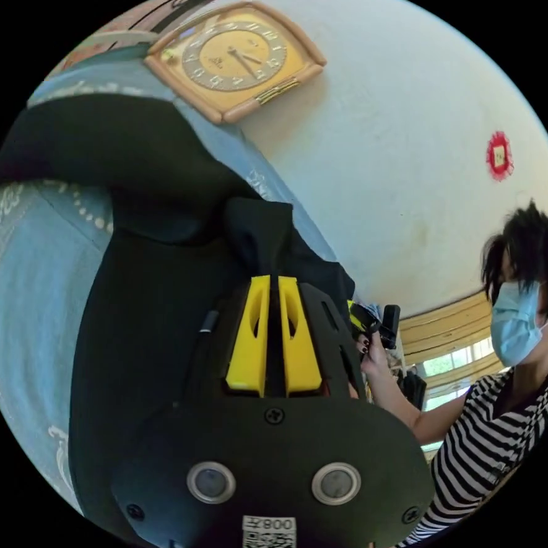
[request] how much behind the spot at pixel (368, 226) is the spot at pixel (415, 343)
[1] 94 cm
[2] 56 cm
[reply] [2]
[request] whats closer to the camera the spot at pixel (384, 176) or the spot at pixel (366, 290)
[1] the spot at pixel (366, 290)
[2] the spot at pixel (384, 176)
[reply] [2]
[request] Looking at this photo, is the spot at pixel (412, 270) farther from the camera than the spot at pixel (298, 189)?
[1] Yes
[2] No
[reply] [1]
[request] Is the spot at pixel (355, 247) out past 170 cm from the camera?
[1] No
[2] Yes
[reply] [1]
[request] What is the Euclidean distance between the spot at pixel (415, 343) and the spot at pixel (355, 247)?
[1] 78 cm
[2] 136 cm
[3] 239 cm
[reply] [2]
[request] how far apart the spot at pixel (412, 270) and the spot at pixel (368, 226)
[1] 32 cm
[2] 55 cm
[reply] [2]
